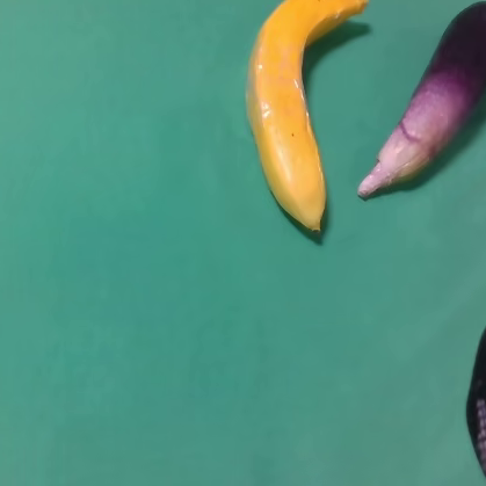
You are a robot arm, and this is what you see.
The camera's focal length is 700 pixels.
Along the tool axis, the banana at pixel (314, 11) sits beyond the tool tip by 36.3 cm.
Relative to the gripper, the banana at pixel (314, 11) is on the right.
